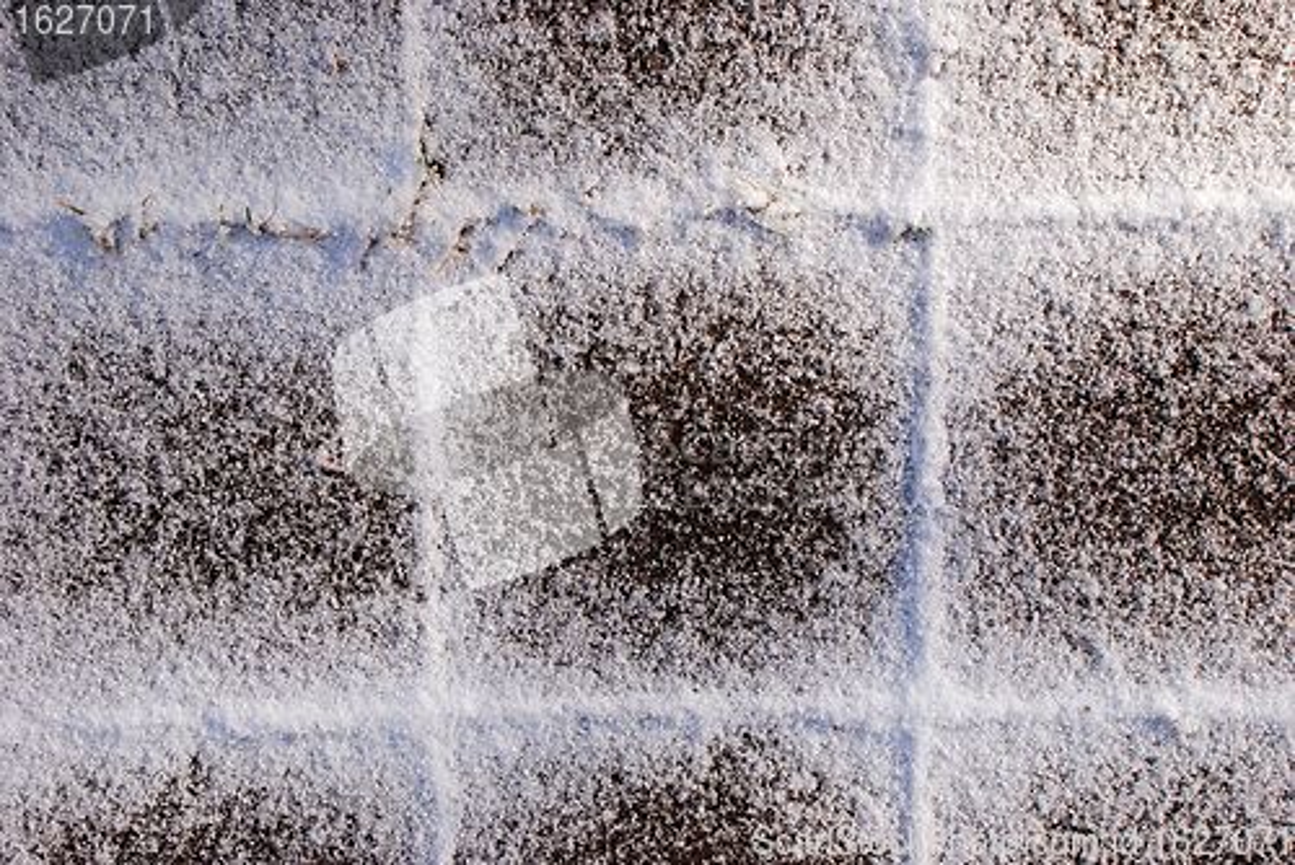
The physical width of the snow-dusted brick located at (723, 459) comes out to 0.115 meters.
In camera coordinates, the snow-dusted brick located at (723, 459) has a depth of 0.485 meters.
